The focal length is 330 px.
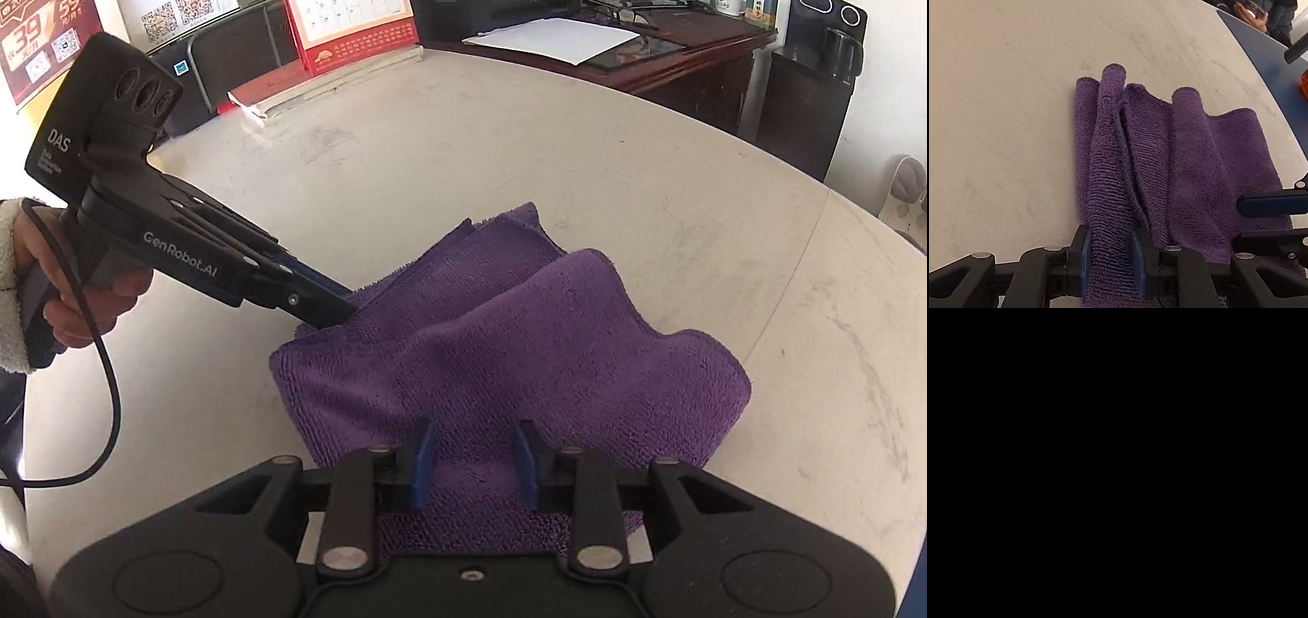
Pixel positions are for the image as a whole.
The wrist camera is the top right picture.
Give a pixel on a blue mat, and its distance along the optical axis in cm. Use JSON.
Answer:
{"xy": [1259, 46], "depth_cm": 50.0}

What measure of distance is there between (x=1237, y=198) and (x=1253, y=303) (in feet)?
0.55

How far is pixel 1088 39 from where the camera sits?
0.26 meters

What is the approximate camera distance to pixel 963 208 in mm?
137

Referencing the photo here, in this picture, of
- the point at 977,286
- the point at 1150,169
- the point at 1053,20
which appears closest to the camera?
the point at 977,286

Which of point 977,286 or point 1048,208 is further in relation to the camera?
point 1048,208

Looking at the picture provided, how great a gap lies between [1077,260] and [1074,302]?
0.05 m

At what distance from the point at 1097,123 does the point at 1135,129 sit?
0.084ft

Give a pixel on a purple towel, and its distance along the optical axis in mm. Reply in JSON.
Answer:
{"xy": [1166, 155], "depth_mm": 216}

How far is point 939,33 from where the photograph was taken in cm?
18.5

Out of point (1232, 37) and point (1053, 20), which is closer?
point (1053, 20)

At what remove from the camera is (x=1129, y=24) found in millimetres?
313

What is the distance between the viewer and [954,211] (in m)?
0.13

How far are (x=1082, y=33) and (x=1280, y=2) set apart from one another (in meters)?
1.16

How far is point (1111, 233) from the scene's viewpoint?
0.16 metres

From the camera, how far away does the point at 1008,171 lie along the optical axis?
16.1 centimetres

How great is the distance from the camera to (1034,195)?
0.531ft

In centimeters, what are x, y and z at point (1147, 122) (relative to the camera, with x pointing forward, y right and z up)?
(22.1, 1.9, 2.1)

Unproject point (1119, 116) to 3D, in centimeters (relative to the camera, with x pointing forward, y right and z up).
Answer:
(20.9, 0.0, 2.3)
